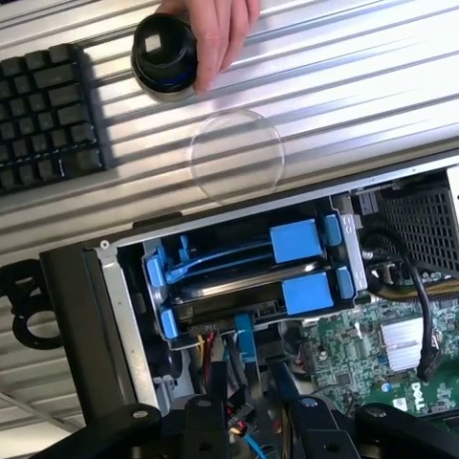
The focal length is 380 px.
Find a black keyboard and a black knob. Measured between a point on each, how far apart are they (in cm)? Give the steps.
Black keyboard: pixel (4, 128), depth ≈ 35.0 cm
Black knob: pixel (163, 59), depth ≈ 32.2 cm
Difference across the image ≈ 16.2 cm
Depth difference = 35.0 - 32.2 = 2.8 cm
Total distance = √(difference across the image² + depth difference²) = √(16.2² + 2.8²) = 16.4 cm
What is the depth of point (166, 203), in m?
0.380
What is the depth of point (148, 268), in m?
0.213
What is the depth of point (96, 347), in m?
0.210
